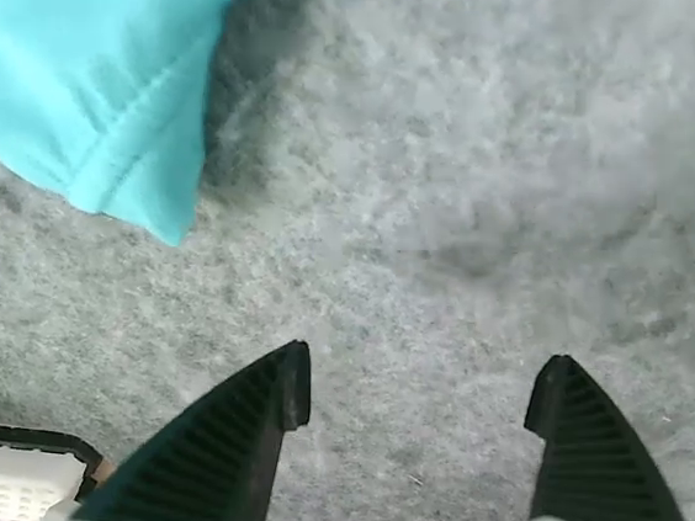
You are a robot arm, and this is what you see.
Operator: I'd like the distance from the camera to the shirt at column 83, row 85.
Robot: about 0.108 m
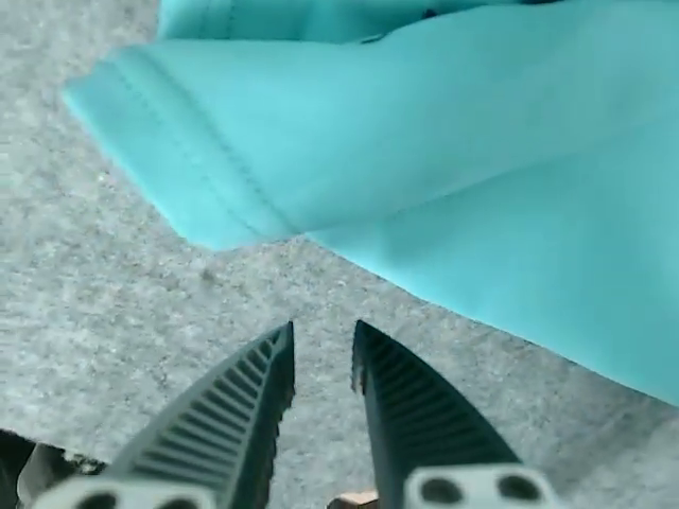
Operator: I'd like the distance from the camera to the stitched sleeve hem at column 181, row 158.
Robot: about 0.085 m
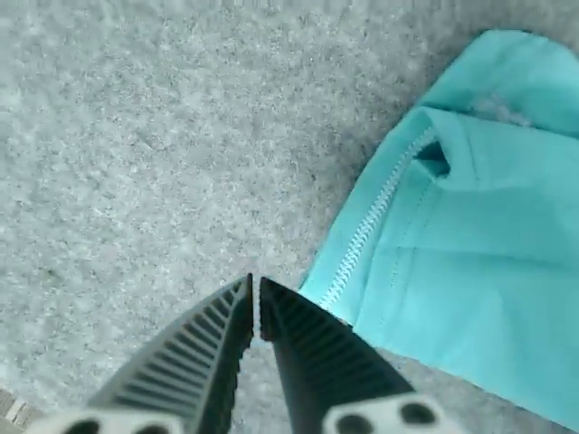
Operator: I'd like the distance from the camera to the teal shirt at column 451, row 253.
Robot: about 0.183 m
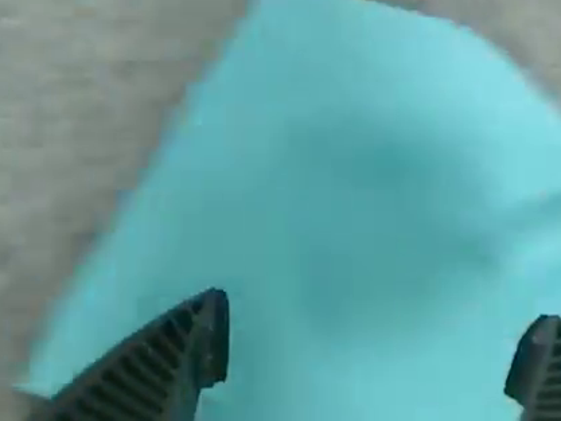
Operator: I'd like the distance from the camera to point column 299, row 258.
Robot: about 0.270 m
